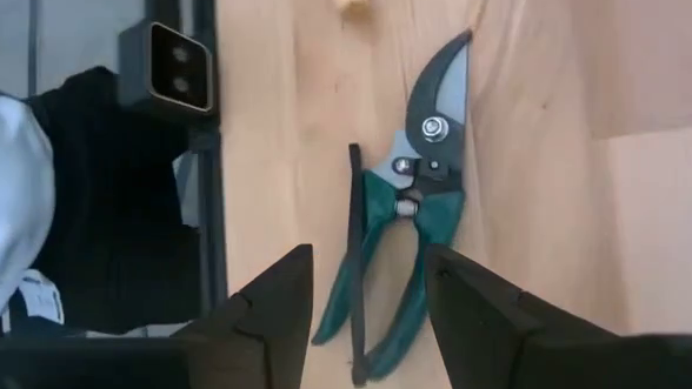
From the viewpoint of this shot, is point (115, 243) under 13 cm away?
No
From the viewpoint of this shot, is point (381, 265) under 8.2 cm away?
No
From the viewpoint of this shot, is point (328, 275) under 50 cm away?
Yes
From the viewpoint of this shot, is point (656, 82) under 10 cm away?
No
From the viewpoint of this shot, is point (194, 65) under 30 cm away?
Yes
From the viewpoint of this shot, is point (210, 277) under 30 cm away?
Yes
